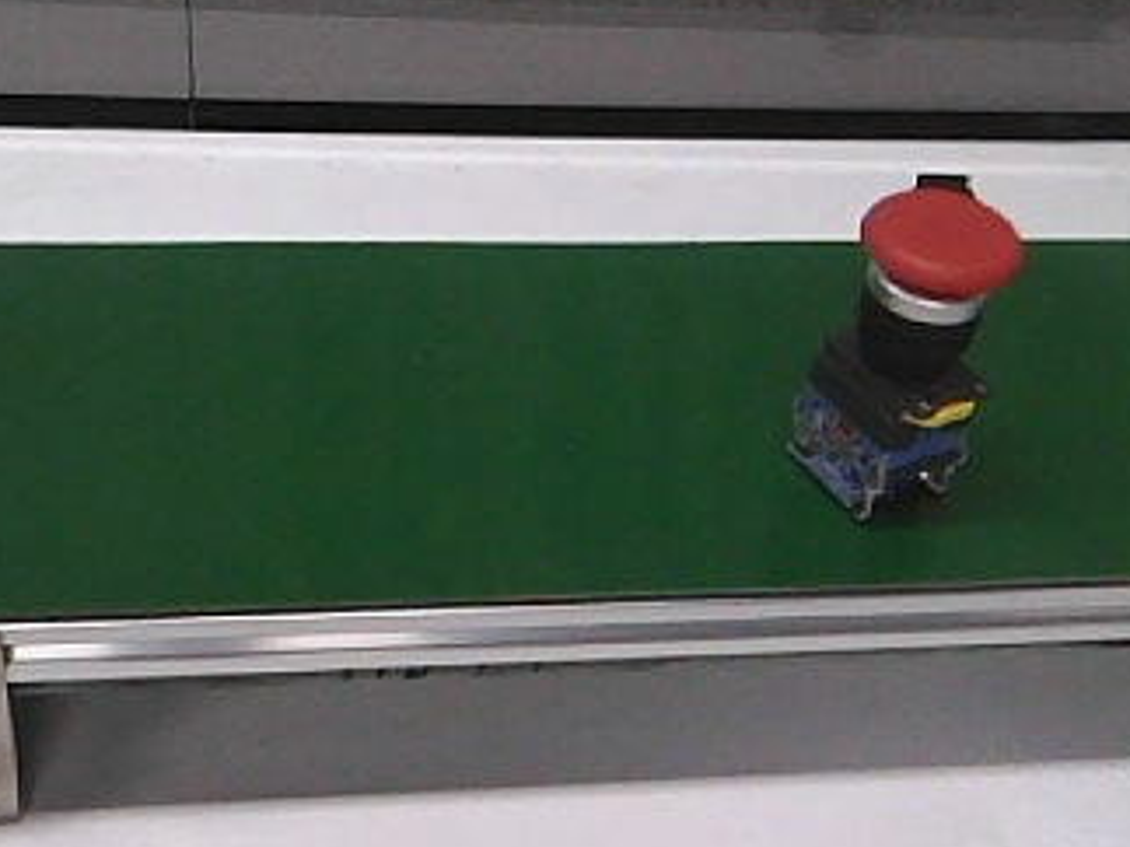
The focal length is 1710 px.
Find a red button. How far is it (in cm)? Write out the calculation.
Position in the image: (939, 243)
Opposite edges: (865, 245), (1023, 245)
Size in the image = 1023 - 865 = 158 px
Physical size ≈ 3.7 cm
Distance = focal length * physical size / size in the image = 1710 * 3.7 / 158 = 40.0 cm
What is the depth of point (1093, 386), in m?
0.485
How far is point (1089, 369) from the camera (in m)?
0.491
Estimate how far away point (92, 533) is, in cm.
41.3
